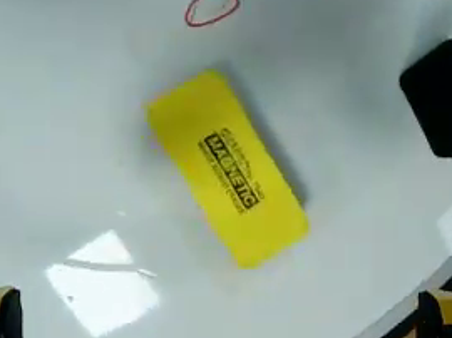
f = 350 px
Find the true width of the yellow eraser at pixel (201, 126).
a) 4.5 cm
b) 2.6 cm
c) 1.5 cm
a
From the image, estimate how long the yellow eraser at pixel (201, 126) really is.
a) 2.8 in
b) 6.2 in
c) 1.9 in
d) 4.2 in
d
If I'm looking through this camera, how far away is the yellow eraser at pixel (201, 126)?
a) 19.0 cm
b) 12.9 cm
a
